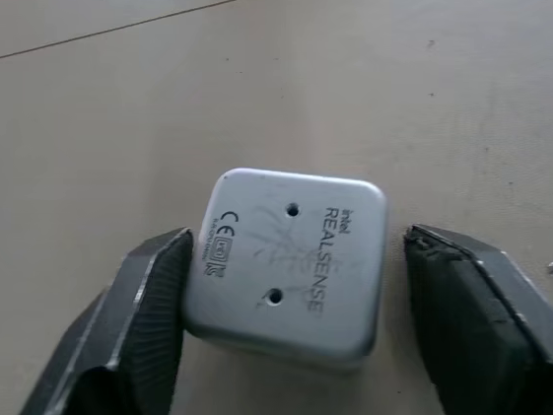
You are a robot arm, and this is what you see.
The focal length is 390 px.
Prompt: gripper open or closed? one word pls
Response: Open

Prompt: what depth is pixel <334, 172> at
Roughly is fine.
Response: 12 cm.

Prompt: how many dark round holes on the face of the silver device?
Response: There are two holes.

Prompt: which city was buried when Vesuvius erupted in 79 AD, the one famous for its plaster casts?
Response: That was Pompeii.

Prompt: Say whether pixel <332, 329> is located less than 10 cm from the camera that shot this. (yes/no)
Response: Yes.

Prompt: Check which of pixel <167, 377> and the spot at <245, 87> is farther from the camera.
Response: The spot at <245, 87>.

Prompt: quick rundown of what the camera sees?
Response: A silver device with rounded corners and Intel RealSense lettering sits on a plain beige surface. Black gripper jaws come in from the left and right edges of the view. The surface has some small specks and a thin dark line near the top left.

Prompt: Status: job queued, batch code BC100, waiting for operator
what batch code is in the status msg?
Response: Batch code BC100

